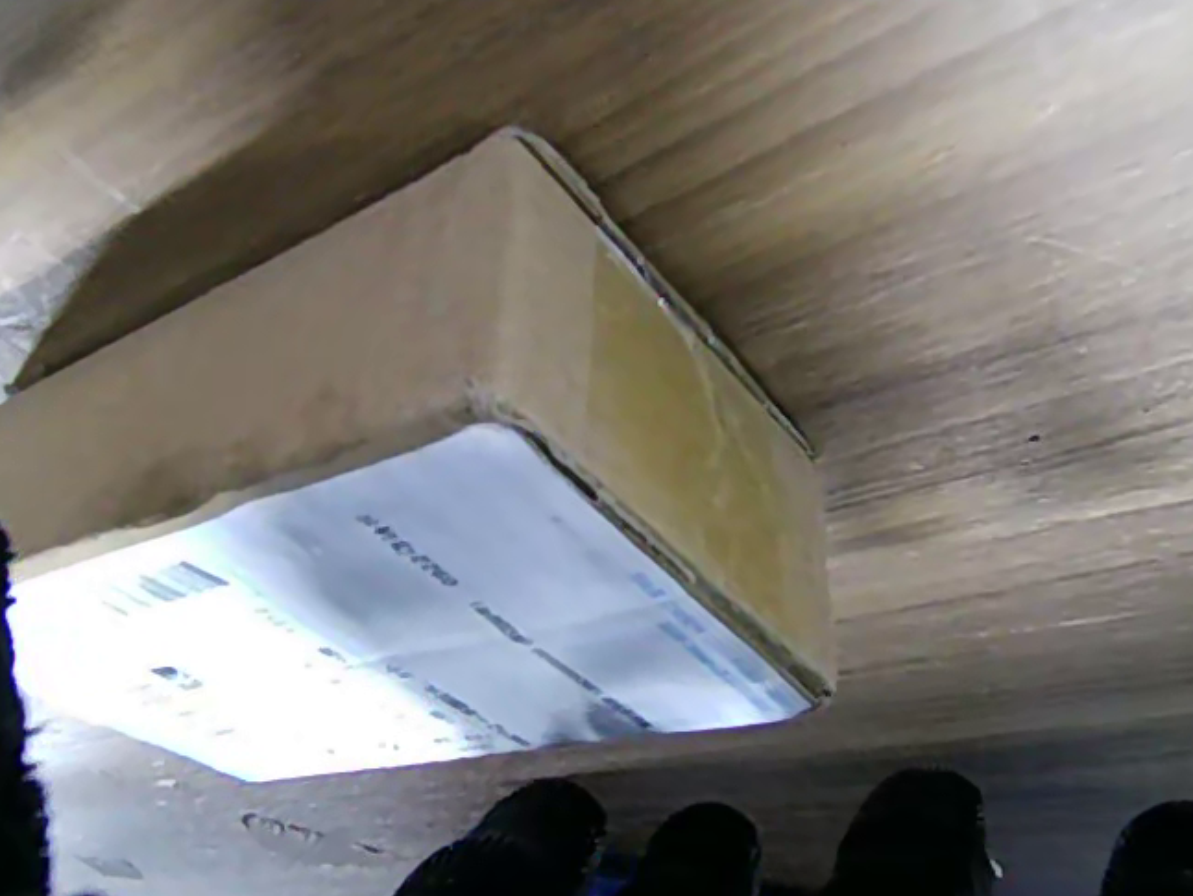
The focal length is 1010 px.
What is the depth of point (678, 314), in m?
0.14
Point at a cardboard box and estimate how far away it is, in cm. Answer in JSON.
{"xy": [403, 507], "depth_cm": 11.4}
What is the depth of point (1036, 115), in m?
0.12
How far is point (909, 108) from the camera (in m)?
0.12
